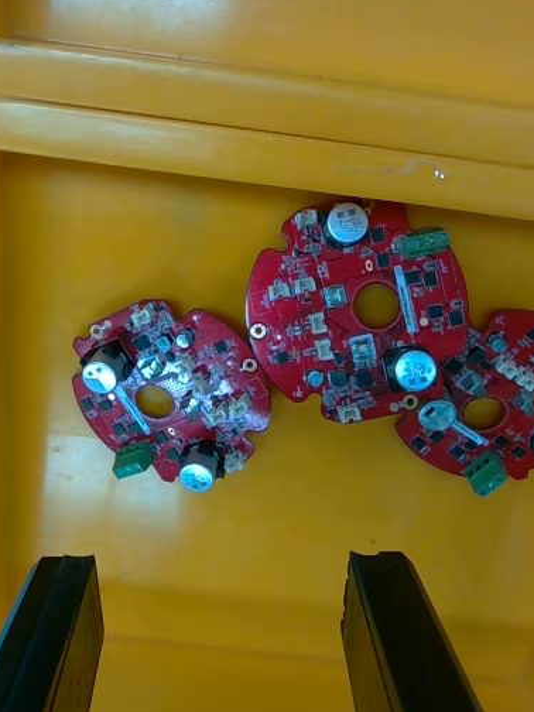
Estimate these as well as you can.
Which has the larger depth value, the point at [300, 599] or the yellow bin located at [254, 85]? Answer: the point at [300, 599]
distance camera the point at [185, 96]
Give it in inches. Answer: approx. 6.0 inches
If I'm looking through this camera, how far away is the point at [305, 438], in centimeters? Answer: approx. 27.6 centimeters
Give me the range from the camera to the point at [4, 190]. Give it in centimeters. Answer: approx. 22.1 centimeters
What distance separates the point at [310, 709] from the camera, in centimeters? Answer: approx. 32.1 centimeters
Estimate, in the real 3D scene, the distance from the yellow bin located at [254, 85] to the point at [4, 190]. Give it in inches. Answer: approx. 5.0 inches
